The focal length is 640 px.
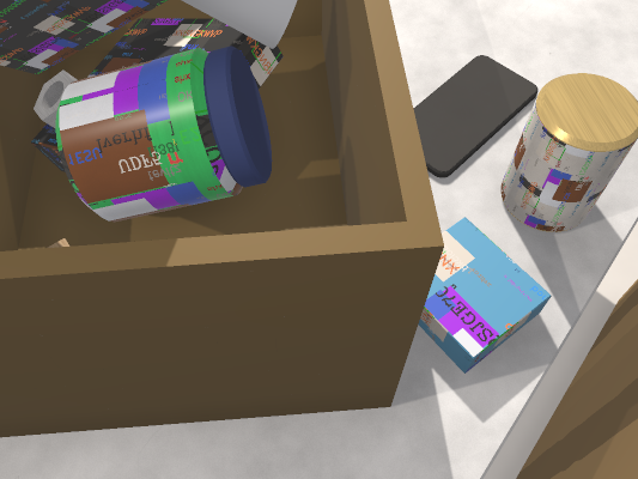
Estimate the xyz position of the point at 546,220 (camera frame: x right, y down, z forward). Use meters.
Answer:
(0.181, -0.015, 0.519)

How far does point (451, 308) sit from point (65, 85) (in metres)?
0.331

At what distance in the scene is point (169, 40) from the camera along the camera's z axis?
508 mm

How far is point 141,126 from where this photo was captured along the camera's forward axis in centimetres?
32.7

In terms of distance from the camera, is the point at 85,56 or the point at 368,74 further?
the point at 85,56

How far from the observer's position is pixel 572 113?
0.457 meters

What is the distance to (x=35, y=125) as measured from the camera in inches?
22.80

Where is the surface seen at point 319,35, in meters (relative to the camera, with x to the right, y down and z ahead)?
(0.000, -0.208, 0.657)

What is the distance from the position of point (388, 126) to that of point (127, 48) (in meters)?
0.317

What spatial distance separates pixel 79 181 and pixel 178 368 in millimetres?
117

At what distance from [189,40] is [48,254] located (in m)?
0.277

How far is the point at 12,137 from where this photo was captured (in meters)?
0.526

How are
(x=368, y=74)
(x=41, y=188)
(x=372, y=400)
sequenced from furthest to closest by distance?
(x=41, y=188) → (x=372, y=400) → (x=368, y=74)

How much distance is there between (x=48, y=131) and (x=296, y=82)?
235 mm

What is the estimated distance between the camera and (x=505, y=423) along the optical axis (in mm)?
451

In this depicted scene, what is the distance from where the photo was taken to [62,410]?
0.404 meters

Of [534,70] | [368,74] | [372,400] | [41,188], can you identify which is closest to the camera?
[368,74]

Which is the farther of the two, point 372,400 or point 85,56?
point 85,56

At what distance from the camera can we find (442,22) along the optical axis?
2.204ft

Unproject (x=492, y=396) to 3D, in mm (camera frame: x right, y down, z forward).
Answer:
(124, 113, 461)

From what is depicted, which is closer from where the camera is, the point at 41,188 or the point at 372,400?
the point at 372,400

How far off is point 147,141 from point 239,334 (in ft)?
0.361

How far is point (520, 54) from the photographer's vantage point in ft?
2.121
